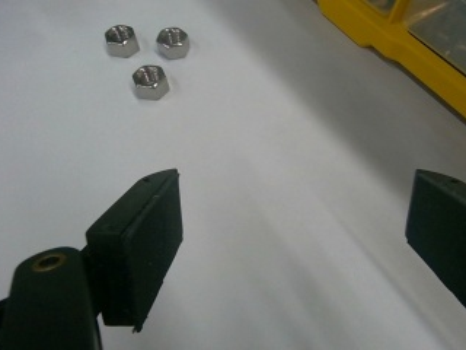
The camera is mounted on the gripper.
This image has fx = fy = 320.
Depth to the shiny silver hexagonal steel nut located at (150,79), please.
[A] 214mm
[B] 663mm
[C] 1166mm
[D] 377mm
A

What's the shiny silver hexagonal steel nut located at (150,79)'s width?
20mm

